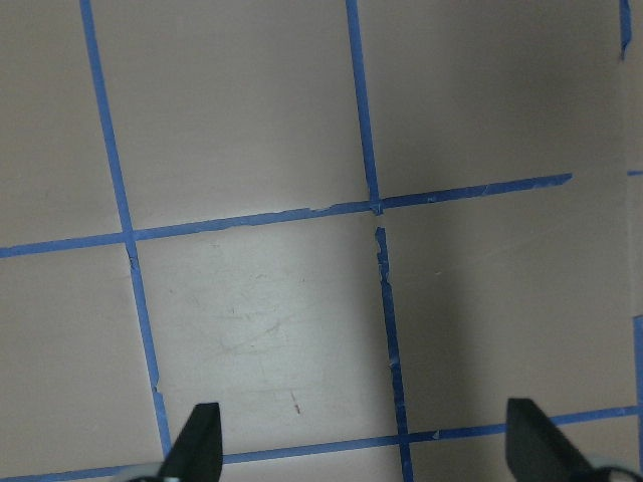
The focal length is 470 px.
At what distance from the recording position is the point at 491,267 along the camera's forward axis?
45.3cm

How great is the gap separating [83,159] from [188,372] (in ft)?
0.76

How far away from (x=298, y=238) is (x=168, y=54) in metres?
0.21

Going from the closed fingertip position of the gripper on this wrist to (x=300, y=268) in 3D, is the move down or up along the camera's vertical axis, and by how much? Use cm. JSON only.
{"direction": "up", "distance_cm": 3.2}

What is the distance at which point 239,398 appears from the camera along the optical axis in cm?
47.3

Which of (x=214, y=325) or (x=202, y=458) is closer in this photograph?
(x=202, y=458)

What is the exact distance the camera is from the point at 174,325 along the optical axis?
1.521ft

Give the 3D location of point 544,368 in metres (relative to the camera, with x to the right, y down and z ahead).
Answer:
(0.220, 0.125, 0.465)

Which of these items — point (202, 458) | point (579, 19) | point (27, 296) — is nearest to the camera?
point (202, 458)

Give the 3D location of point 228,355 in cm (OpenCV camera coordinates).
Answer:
(-9.6, 11.3, 46.7)

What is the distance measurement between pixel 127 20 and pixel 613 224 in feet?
1.62

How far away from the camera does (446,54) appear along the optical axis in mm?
427

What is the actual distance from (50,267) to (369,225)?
1.033 ft

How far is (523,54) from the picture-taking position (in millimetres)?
426

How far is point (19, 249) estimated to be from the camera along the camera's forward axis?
17.91 inches

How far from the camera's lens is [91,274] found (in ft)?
1.50

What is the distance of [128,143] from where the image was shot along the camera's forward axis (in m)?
0.44

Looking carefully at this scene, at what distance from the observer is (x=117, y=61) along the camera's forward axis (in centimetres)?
43.0

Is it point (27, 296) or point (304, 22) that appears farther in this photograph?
point (27, 296)

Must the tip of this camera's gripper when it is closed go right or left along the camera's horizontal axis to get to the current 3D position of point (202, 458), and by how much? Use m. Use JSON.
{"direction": "left", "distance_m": 0.045}

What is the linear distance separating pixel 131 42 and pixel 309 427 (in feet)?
1.34

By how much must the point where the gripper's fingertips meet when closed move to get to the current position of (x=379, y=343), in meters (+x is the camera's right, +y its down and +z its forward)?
(0.042, 0.043, 0.304)

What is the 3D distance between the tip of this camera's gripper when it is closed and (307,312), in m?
0.30

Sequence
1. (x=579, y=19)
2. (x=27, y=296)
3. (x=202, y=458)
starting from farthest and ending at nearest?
(x=27, y=296)
(x=579, y=19)
(x=202, y=458)

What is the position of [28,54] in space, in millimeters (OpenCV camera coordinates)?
(-274, -175, 430)

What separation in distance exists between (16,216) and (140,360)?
0.606ft
